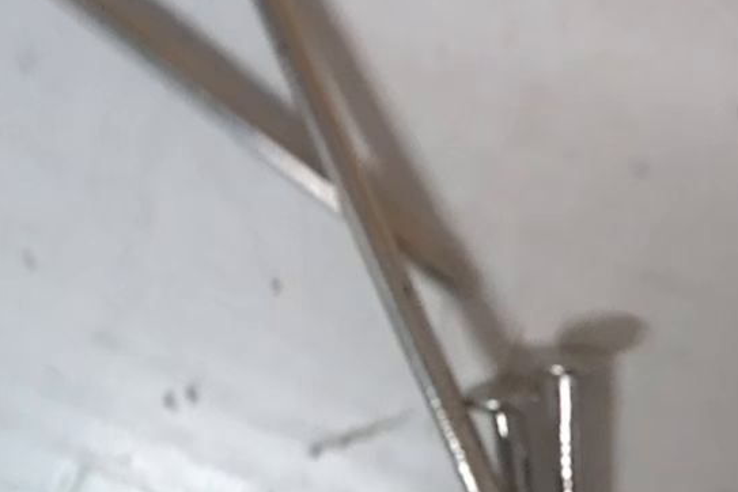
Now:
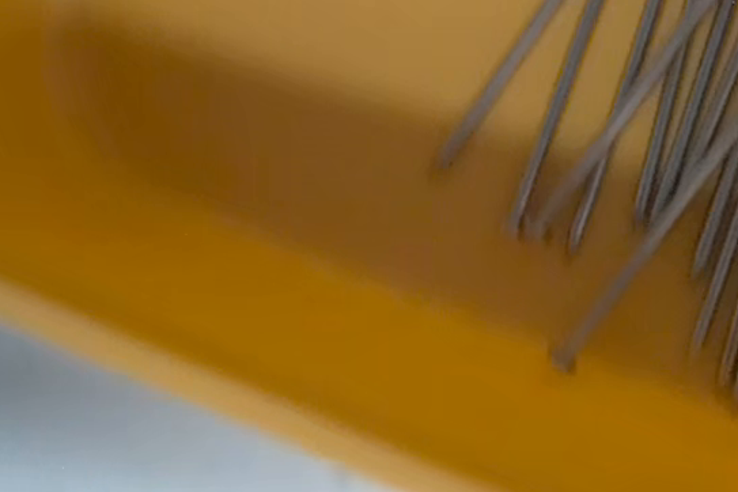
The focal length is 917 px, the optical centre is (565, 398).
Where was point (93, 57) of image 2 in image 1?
out of view
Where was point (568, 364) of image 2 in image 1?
out of view
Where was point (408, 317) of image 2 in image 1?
out of view
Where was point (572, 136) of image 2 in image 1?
out of view
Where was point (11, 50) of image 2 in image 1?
out of view
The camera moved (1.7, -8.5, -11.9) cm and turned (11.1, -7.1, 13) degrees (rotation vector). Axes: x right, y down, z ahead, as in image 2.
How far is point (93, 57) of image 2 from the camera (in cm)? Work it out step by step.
Match in image 1: out of view, so can't triangulate
Estimated depth ≈ 20.6 cm
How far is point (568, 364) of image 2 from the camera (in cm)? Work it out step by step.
Match in image 1: out of view, so can't triangulate
Estimated depth ≈ 18.5 cm
